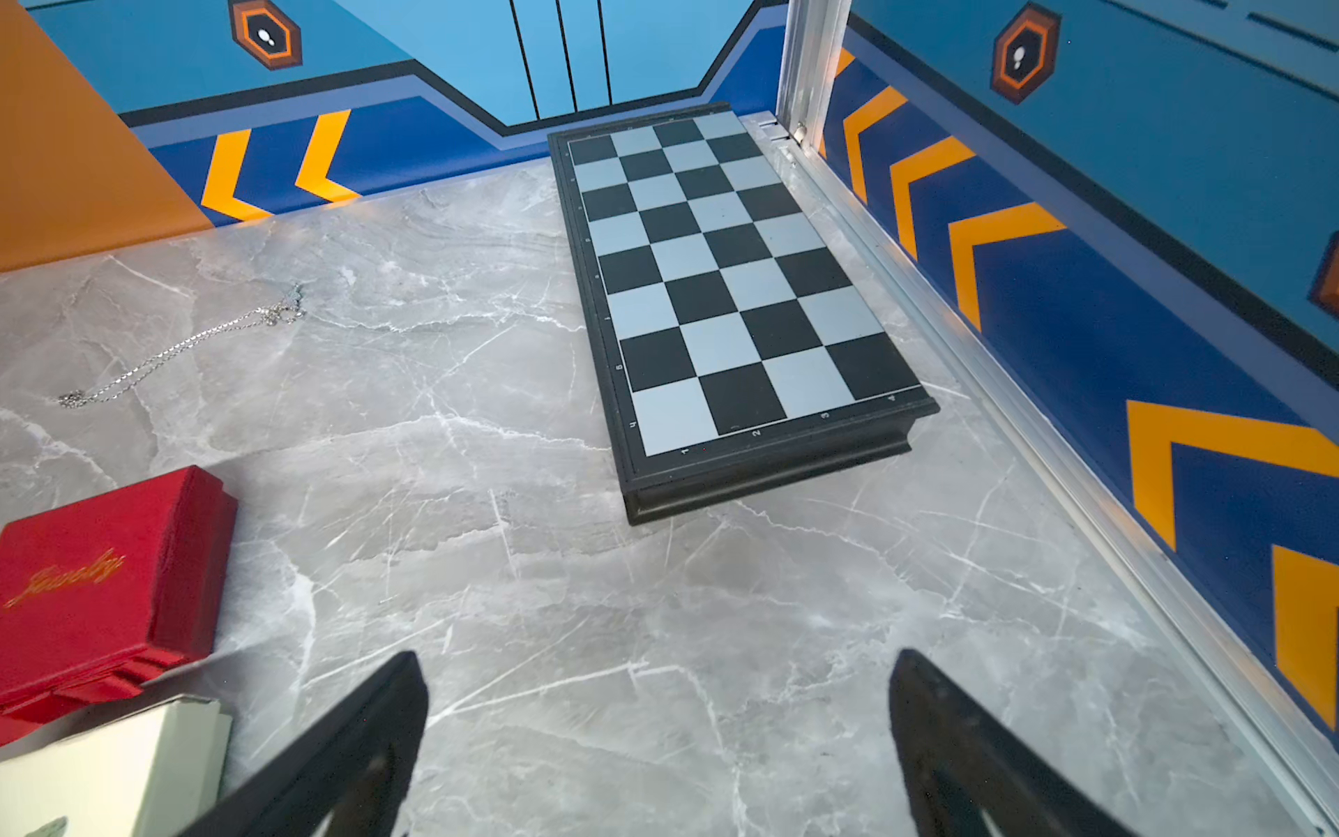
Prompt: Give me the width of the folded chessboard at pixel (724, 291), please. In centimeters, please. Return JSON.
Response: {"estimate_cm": 15.5}

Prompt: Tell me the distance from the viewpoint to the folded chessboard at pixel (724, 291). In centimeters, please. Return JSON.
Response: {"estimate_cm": 27.8}

